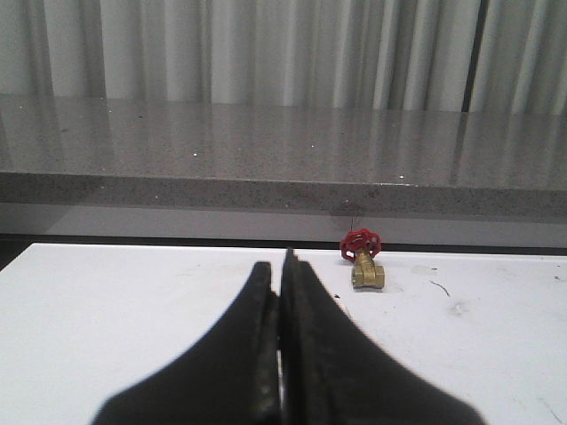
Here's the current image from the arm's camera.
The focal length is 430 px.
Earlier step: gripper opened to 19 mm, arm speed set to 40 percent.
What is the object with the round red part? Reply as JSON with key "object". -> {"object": "valve"}
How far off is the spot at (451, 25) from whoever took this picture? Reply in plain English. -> 1079 mm or so.
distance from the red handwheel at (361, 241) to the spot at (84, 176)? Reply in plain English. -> About 355 mm apart.
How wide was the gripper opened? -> The gripper was opened to 19 mm.
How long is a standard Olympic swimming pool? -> 50 metres
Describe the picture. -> A small brass valve with a red handle lies on a white surface, with a dark gripper tip in the foreground and a grey ledge and vertical-panelled backdrop behind.
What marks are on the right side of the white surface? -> There are a few dark scuffs and thin scratch-like marks.
